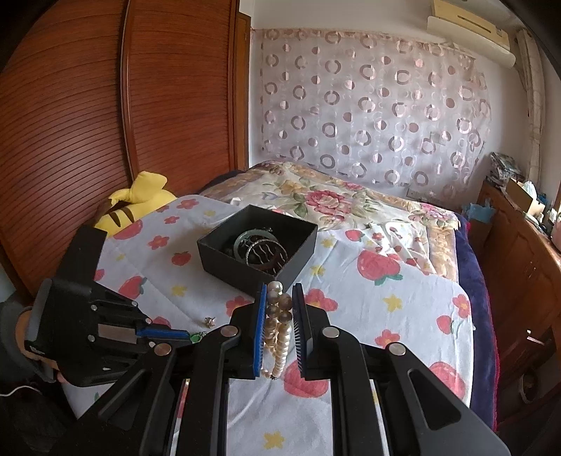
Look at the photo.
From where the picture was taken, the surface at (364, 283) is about 30.1 cm away.
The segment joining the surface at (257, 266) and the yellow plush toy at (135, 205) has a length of 63.0 cm.
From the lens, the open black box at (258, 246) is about 33.6 cm away.
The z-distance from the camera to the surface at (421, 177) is 163.1 cm.
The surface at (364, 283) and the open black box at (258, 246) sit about 17.4 cm from each other.
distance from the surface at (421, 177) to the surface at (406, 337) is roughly 193.8 cm
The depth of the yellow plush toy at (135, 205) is 66.2 cm.
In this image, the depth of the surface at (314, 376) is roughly 6.2 cm.
